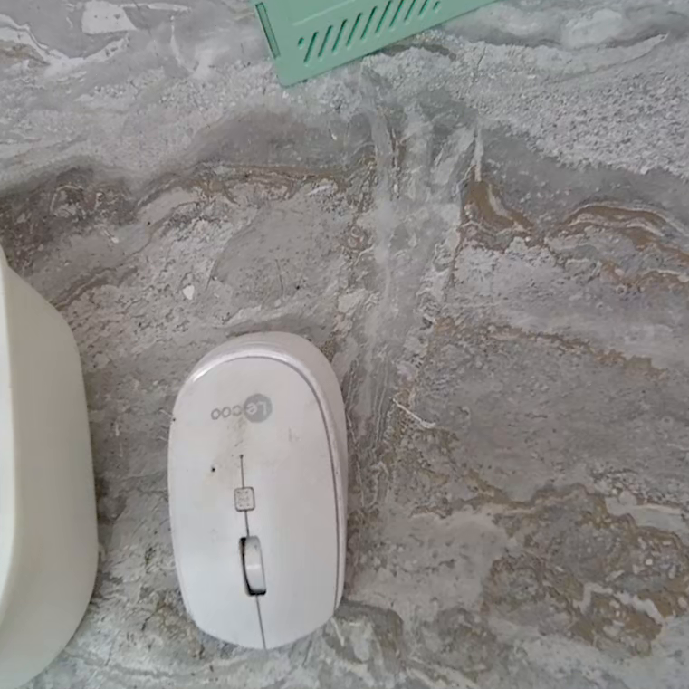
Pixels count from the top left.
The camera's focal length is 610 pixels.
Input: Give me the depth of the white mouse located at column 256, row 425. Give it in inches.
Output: 7.7 in
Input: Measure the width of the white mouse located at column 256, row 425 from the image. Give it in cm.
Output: 5.8 cm
